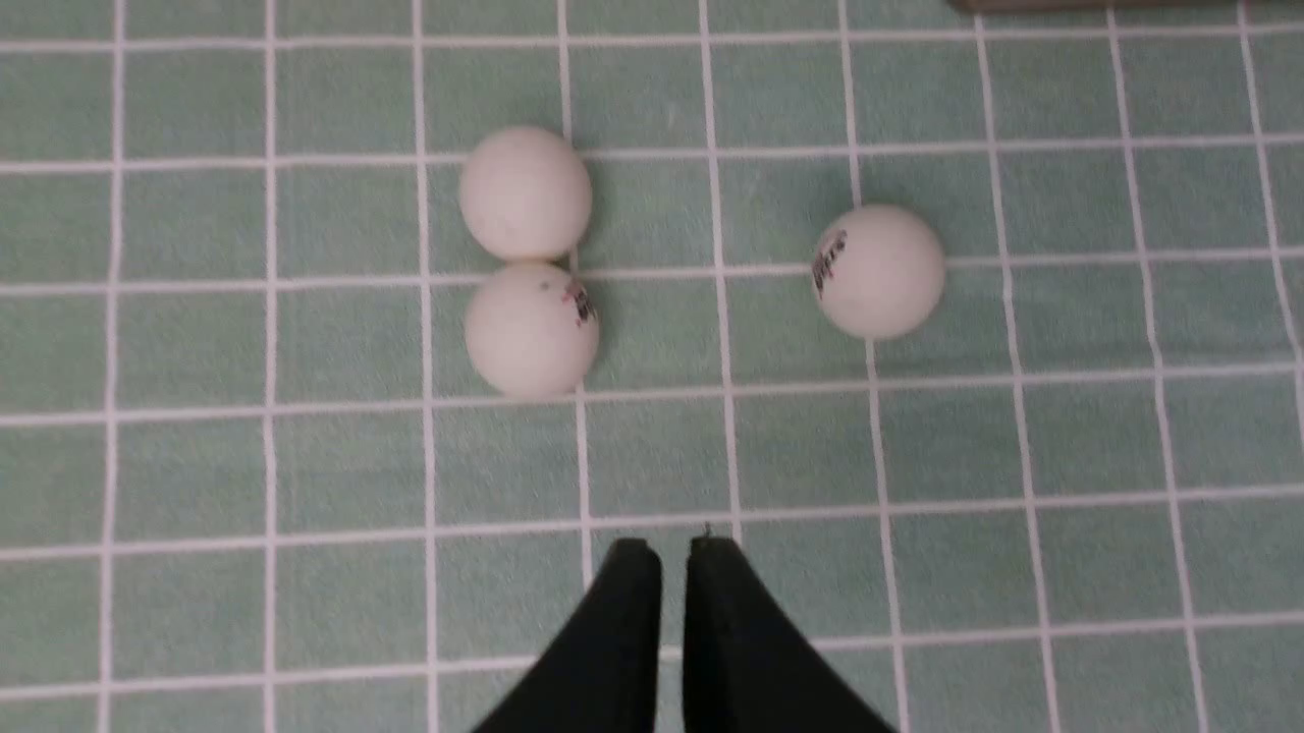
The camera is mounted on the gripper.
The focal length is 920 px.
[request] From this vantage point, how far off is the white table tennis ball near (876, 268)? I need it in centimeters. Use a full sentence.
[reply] The camera sees the white table tennis ball near (876, 268) at a depth of 26.7 cm.
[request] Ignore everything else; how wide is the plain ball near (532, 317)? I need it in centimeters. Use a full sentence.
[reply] To fit around the plain ball near (532, 317), the fingers should spread 3.9 cm.
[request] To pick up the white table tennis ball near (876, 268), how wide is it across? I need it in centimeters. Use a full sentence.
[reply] To fit around the white table tennis ball near (876, 268), the fingers should spread 3.9 cm.
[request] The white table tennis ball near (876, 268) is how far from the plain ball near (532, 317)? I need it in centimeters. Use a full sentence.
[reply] The plain ball near (532, 317) and the white table tennis ball near (876, 268) are 10.0 cm apart.
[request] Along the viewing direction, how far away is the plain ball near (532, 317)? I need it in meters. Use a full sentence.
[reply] Looking through the camera, the plain ball near (532, 317) is about 0.259 m away.
